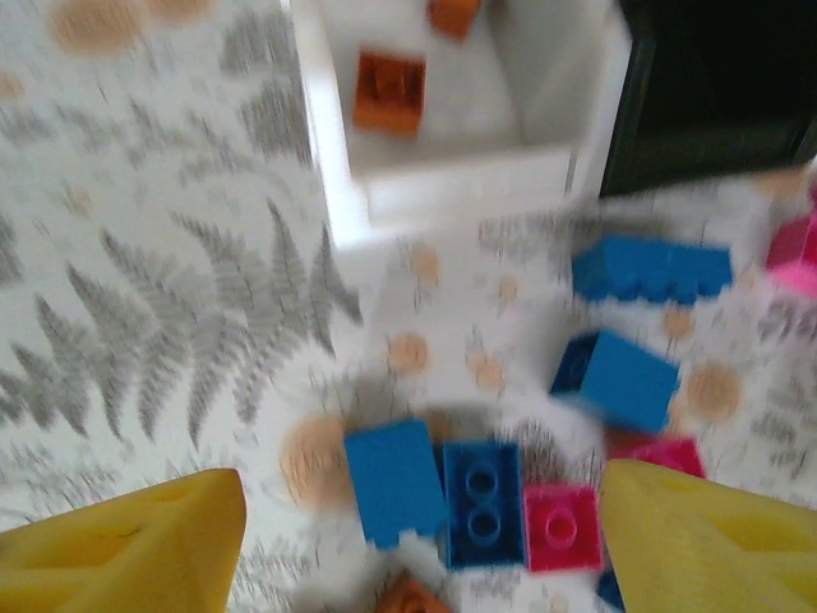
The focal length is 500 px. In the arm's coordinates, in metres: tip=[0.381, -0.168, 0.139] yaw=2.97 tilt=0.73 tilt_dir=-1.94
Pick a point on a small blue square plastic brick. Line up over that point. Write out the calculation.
Small blue square plastic brick: pixel (392, 466)
Where the gripper would land: (377, 465)
Error right in the image ≈ 0.006 m
Error up in the image ≈ -0.001 m
Image right, in the arm's axes = (cos(yaw), sin(yaw)) = (cos(2.97), sin(2.97)) = (-0.985, 0.171)
Image up, in the arm's axes = (-sin(yaw), cos(yaw)) = (-0.171, -0.985)
Move = error right × image right + error up × image up = 0.006 × (-0.985, 0.171) + (-0.001) × (-0.171, -0.985) = (-0.006, 0.002) m
New position = tip + move = (0.381, -0.168) + (-0.006, 0.002) = (0.375, -0.166) m
Distance to move = √((-0.006)² + 0.002²) = 0.006 m
Lined up before the move (within 0.02 m)? 0.006 < 0.02, so yes
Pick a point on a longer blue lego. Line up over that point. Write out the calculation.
Longer blue lego: pixel (622, 267)
Where the gripper would land: (377, 465)
Error right in the image ≈ 0.108 m
Error up in the image ≈ 0.081 m
Image right, in the arm's axes = (cos(yaw), sin(yaw)) = (cos(2.97), sin(2.97)) = (-0.985, 0.171)
Image up, in the arm's axes = (-sin(yaw), cos(yaw)) = (-0.171, -0.985)
Move = error right × image right + error up × image up = 0.108 × (-0.985, 0.171) + 0.081 × (-0.171, -0.985) = (-0.120, -0.061) m
New position = tip + move = (0.381, -0.168) + (-0.120, -0.061) = (0.261, -0.229) m
Distance to move = √((-0.120)² + (-0.061)²) = 0.135 m
Lined up before the move (within 0.02 m)? 0.135 ≥ 0.02, so no
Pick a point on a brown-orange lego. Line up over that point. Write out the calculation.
Brown-orange lego: pixel (389, 96)
Where the gripper would land: (377, 465)
Error right in the image ≈ 0.006 m
Error up in the image ≈ 0.161 m
Image right, in the arm's axes = (cos(yaw), sin(yaw)) = (cos(2.97), sin(2.97)) = (-0.985, 0.171)
Image up, in the arm's axes = (-sin(yaw), cos(yaw)) = (-0.171, -0.985)
Move = error right × image right + error up × image up = 0.006 × (-0.985, 0.171) + 0.161 × (-0.171, -0.985) = (-0.033, -0.158) m
New position = tip + move = (0.381, -0.168) + (-0.033, -0.158) = (0.348, -0.326) m
Distance to move = √((-0.033)² + (-0.158)²) = 0.161 m
Lined up before the move (within 0.02 m)? 0.161 ≥ 0.02, so no
